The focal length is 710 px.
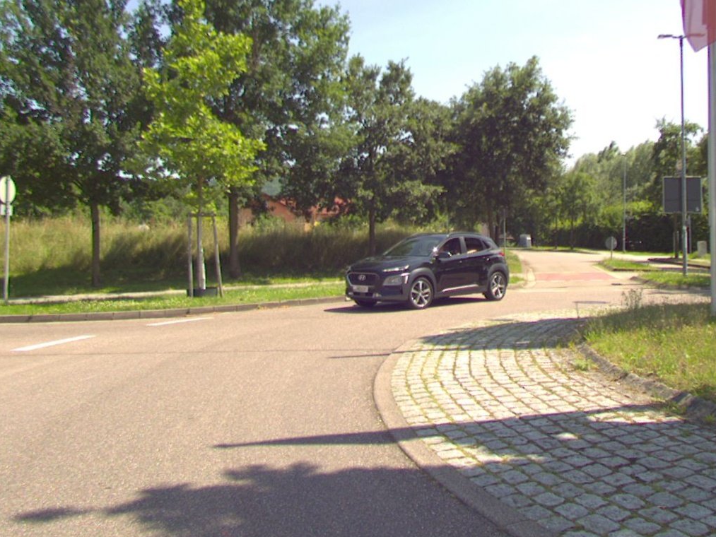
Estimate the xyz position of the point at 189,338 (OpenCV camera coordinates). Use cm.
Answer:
(-255, 102, 1098)

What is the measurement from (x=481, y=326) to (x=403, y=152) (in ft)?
60.1

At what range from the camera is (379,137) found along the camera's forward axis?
29.4m

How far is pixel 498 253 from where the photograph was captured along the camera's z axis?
16413 mm

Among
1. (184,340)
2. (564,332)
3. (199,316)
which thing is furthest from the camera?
(199,316)

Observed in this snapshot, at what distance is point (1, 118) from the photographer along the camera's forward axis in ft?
82.2

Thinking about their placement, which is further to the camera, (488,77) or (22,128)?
(488,77)

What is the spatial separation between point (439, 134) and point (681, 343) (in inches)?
1000

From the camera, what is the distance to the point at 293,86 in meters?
25.9

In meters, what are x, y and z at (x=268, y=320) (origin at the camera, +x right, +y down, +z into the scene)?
(-1.70, 0.95, 13.72)

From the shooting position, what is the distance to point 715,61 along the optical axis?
893 cm

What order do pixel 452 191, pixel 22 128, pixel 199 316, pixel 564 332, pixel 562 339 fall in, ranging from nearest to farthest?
pixel 562 339 < pixel 564 332 < pixel 199 316 < pixel 22 128 < pixel 452 191

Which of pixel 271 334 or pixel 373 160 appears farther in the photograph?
pixel 373 160

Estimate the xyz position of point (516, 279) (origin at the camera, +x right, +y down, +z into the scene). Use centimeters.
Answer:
(372, 25, 1640)

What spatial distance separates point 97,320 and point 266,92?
1146 centimetres

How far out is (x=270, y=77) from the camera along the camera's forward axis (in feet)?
80.6

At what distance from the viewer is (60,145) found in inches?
848

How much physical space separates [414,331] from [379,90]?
21.3 meters

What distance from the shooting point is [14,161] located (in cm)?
2238

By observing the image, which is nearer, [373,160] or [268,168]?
[268,168]

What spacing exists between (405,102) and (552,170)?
8.40 metres

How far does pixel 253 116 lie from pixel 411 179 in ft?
36.4

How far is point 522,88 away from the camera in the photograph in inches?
1195
